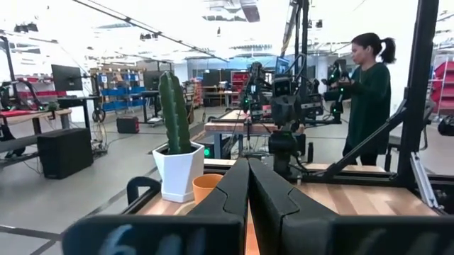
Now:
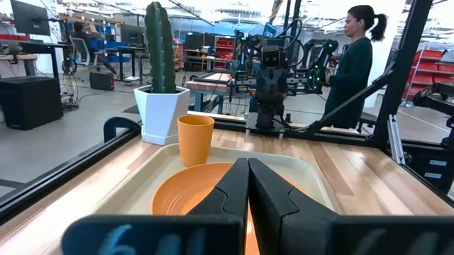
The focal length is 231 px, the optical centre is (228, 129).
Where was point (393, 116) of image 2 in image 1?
[415, 154]
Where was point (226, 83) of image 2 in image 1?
[243, 122]
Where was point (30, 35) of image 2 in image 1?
[66, 92]
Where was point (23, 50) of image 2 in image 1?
[59, 106]
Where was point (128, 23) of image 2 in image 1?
[150, 68]
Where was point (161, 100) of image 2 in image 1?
[177, 161]
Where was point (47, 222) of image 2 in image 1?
out of view
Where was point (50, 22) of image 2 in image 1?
[82, 78]
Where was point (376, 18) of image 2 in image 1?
[383, 43]
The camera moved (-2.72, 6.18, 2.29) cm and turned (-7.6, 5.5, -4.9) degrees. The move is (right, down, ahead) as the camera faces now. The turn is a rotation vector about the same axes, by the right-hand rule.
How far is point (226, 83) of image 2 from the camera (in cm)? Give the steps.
In image 1: (243, 122)
Lens distortion: small
With the camera's turn undone = (243, 122) rotated by (7.6, -5.5, 4.9) degrees = (223, 91)
Disparity in y = 91 - 83 = 8 px, too small to triangulate
Depth: about 186.7 cm
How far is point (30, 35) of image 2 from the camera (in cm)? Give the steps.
In image 1: (66, 92)
Lens distortion: small
With the camera's turn undone = (66, 92) rotated by (7.6, -5.5, 4.9) degrees = (29, 39)
Disparity in y = 39 - 35 = 4 px, too small to triangulate
Depth: about 349.6 cm
